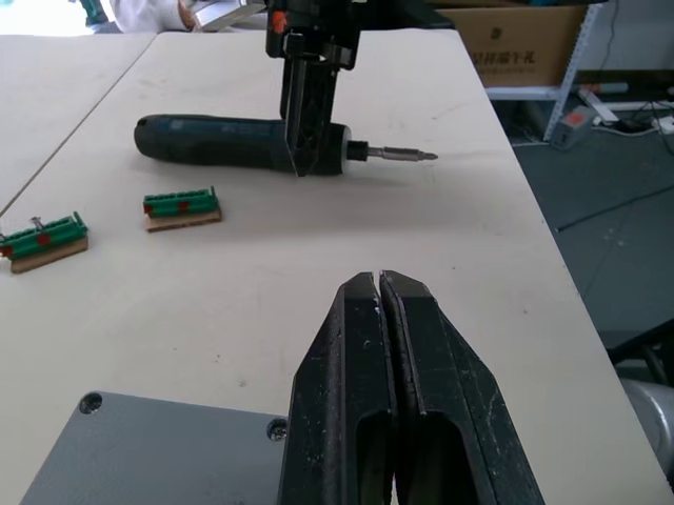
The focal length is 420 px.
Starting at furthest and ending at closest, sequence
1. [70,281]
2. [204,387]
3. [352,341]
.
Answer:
[70,281] > [204,387] > [352,341]

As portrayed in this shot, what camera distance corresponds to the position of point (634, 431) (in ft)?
0.606

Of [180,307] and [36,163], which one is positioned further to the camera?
[36,163]

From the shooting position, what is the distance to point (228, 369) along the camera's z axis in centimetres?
20.7

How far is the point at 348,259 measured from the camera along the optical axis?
25.9 cm

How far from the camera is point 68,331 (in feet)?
0.734

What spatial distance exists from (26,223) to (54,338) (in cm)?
11.2

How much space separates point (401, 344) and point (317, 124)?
0.228 meters

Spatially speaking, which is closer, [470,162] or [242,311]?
[242,311]

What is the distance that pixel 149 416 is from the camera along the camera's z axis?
0.137m

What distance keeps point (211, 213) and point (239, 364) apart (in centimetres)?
11.8

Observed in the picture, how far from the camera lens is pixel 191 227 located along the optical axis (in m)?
0.282

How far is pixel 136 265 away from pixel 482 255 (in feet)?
0.713

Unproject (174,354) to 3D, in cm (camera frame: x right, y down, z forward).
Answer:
(-8.4, 5.3, 21.4)

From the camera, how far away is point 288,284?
245mm

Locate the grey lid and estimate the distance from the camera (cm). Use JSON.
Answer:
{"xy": [158, 451], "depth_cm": 12.9}

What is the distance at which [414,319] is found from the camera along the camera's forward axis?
71mm

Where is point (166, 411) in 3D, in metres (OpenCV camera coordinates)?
(-0.057, 0.054, 0.138)
